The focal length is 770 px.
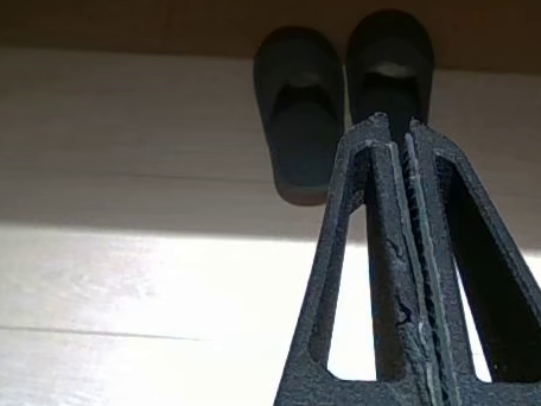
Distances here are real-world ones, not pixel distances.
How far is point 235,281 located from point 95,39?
0.411 meters

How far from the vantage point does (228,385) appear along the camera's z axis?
751mm

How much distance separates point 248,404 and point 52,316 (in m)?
0.223

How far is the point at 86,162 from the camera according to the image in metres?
0.907

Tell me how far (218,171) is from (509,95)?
1.240 feet

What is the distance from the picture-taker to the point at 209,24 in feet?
3.364

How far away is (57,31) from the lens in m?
1.028

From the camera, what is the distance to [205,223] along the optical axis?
854 millimetres

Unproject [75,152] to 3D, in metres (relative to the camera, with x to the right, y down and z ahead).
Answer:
(-0.230, -0.061, 0.917)

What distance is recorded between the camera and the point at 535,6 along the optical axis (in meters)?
1.025

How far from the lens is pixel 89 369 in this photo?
30.23 inches

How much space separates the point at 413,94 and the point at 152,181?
1.076 feet

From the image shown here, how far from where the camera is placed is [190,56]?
99.6cm

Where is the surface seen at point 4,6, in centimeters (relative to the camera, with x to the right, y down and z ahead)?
(-36.3, -26.9, 105.7)

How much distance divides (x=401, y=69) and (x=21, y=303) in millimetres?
502

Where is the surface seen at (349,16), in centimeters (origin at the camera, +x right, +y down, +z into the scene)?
(10.6, -25.6, 102.5)

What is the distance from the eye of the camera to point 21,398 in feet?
2.476

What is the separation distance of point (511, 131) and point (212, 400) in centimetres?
47.5
